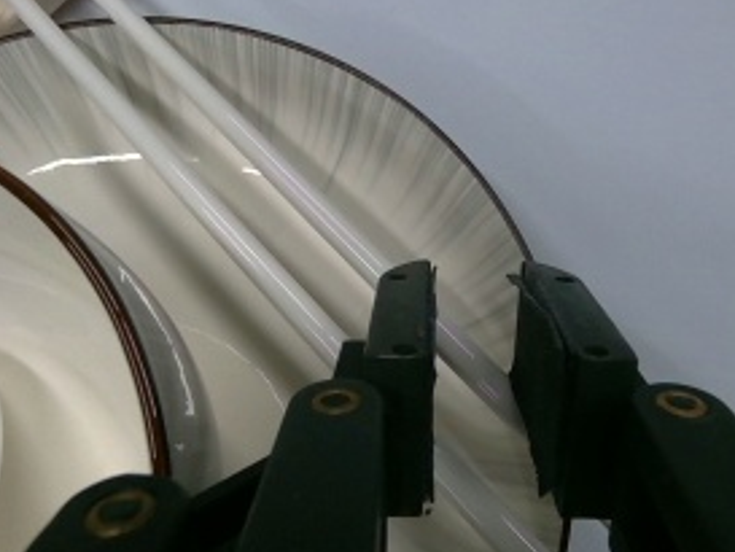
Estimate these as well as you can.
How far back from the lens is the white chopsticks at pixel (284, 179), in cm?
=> 14.1 centimeters from the camera.
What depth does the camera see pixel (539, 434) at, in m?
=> It's roughly 0.082 meters from the lens.
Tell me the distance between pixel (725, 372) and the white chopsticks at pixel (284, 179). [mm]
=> It comes to 122 millimeters.
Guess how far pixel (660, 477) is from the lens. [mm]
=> I'd estimate 59 millimeters.
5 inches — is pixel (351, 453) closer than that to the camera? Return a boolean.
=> True
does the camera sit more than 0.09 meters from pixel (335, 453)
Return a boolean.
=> False
